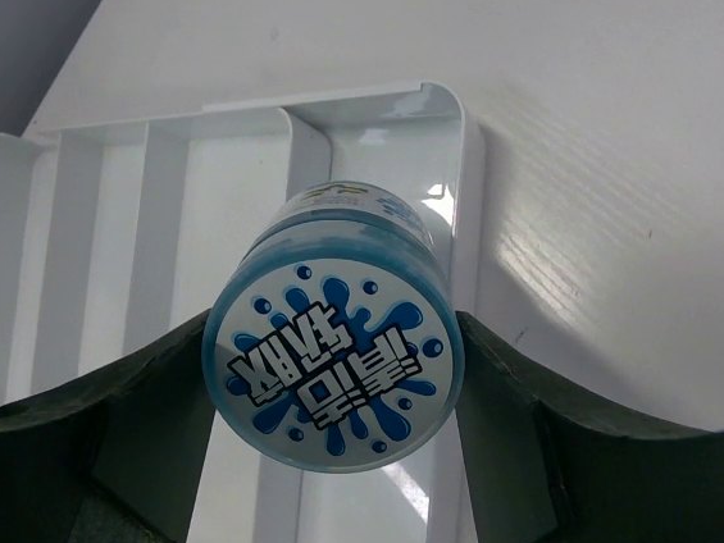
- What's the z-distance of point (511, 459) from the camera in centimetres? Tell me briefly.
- Close to 8.6 cm.
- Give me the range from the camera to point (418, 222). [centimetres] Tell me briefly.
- It's 15.4 cm away.
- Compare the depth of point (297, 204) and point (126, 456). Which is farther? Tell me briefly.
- The more distant is point (297, 204).
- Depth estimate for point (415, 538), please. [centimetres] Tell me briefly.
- Its depth is about 22.9 cm.
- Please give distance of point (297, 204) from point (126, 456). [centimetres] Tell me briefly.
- I get 8.6 cm.
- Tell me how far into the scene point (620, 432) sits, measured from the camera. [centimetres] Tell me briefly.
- Looks like 6.4 cm.
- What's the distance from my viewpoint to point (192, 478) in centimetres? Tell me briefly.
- Depth: 11.6 cm.
